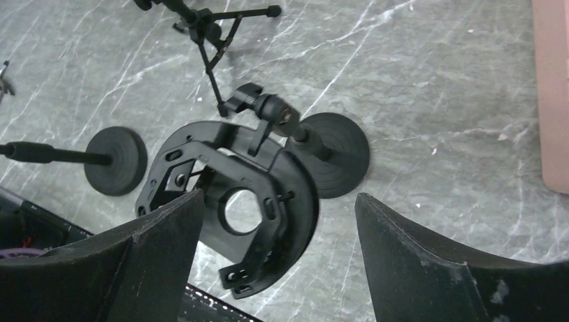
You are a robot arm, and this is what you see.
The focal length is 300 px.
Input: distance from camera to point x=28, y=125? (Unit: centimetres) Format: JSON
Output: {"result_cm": 54.4}
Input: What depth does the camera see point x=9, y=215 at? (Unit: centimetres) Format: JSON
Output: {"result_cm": 49.7}
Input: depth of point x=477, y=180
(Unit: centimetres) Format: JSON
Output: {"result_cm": 34.6}
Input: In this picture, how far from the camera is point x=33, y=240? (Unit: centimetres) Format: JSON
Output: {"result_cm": 50.8}
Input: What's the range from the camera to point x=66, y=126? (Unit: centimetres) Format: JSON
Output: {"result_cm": 52.0}
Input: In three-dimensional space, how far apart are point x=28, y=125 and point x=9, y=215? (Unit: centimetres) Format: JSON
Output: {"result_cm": 16.0}
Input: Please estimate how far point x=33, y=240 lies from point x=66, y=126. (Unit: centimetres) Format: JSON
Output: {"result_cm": 19.8}
